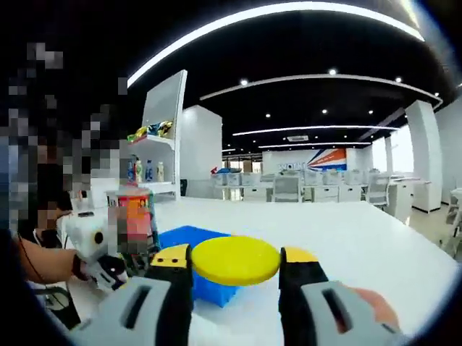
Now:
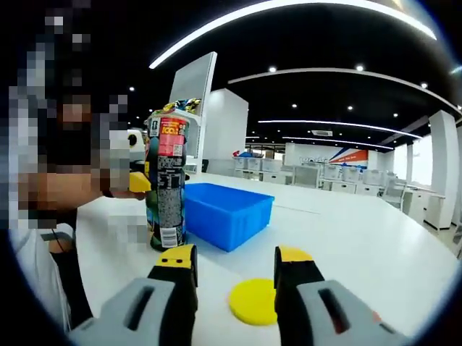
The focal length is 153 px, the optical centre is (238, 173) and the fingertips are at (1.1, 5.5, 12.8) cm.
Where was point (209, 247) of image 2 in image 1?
[201, 303]
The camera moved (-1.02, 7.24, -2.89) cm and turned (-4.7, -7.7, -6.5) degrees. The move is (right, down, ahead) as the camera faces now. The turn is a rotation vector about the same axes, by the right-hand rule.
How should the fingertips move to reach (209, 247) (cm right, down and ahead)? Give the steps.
Same point in image 1: (201, 303)
Lens distortion: too large to triangulate
Estimated depth ≈ 23.8 cm
Right of the camera ≈ -5.0 cm
Down from the camera ≈ 12.8 cm
Offset = (right, down, depth) - fingertips = (-5.0, 12.8, 23.8) - (1.1, 5.5, 12.8) = (-6.1, 7.3, 11.0) cm
Is that point where the fingertips would close? no
